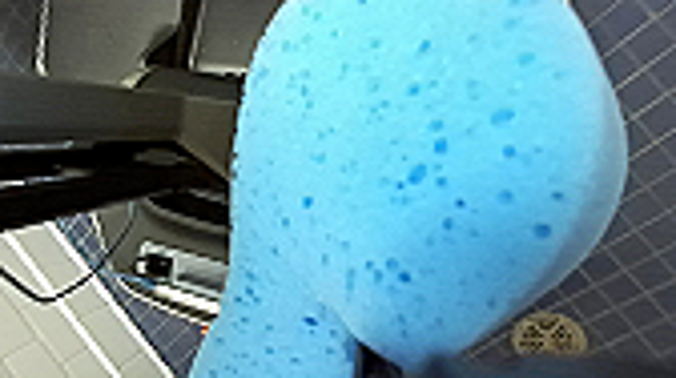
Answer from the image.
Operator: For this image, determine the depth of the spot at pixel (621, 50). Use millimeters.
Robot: Close to 526 mm.
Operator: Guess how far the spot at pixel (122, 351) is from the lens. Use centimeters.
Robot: Its depth is about 86.4 cm.
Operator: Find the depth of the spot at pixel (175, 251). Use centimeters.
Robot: That's 46.4 cm.
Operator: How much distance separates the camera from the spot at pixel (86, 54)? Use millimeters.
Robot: It's 465 mm away.
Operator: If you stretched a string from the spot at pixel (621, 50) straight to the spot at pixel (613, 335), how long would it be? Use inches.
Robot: They're about 20.1 in apart.
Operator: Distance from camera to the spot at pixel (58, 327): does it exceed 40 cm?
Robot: Yep.
